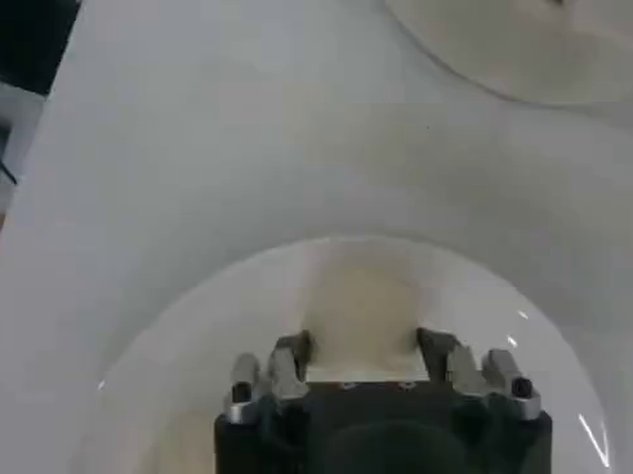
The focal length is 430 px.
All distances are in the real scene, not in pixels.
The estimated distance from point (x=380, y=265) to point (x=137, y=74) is 17.8 cm.
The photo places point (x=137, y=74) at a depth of 25.5 cm.
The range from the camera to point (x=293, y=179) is 25.9 cm.
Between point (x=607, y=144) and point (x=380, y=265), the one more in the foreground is point (x=380, y=265).
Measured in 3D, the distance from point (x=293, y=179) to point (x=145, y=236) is 9.0 cm.
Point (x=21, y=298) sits 24.2 cm from the camera.
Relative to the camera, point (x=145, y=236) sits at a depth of 25.0 cm.
